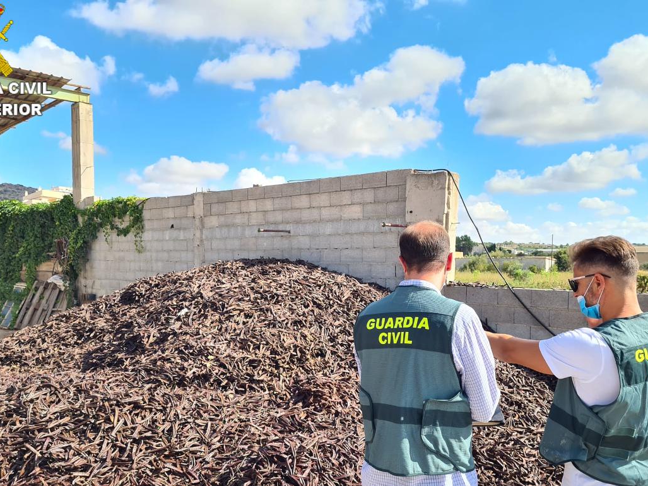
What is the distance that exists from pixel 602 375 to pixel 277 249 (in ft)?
21.4

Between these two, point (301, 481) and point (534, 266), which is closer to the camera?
point (301, 481)

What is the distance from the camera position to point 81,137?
1340cm

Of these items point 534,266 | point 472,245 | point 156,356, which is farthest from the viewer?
point 472,245

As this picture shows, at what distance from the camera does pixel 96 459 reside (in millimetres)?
3188

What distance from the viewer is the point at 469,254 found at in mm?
28931

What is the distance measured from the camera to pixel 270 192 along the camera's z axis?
8035mm

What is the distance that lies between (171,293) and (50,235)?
8.73 m

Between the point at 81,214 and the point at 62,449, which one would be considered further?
the point at 81,214

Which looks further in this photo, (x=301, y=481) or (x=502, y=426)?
(x=502, y=426)

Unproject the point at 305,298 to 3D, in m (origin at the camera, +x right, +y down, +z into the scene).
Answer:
(-0.22, 0.66, 5.67)

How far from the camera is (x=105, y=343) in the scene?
17.4 ft

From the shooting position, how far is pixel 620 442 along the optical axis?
5.95 ft

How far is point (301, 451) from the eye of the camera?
10.7ft

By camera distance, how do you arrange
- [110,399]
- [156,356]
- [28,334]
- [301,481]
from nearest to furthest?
[301,481] → [110,399] → [156,356] → [28,334]

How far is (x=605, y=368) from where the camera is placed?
1751 mm

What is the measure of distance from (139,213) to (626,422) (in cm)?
1032

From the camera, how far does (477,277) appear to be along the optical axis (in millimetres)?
8074

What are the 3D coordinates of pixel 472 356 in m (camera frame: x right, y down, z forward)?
(0.55, 0.42, 1.80)

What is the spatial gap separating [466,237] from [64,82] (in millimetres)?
29216

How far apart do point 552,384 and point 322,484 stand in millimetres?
3468

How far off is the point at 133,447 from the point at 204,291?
258 centimetres

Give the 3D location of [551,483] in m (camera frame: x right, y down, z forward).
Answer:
(1.70, 1.80, 3.62)
